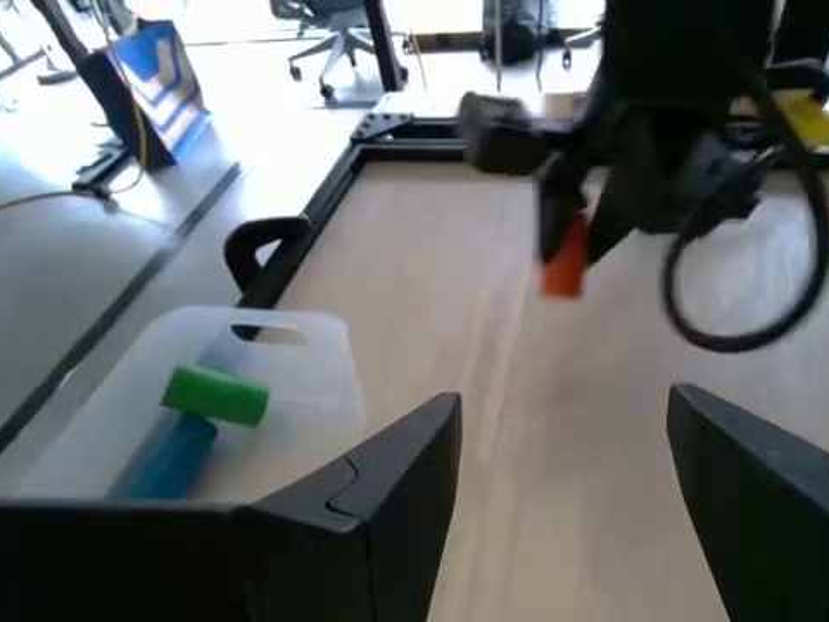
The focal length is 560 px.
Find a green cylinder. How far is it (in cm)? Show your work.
Position in the image: (216, 396)
Endpoints: (210, 418), (222, 374)
Apparent size = √((222 − 210)² + (418 − 374)²) = 46 px
Actual size ≈ 2.9 cm
Distance = focal length × actual size ÷ apparent size = 560 × 2.9 ÷ 46 = 35.3 cm
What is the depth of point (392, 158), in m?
0.63
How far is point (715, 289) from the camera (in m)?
0.45
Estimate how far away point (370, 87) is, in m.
2.86
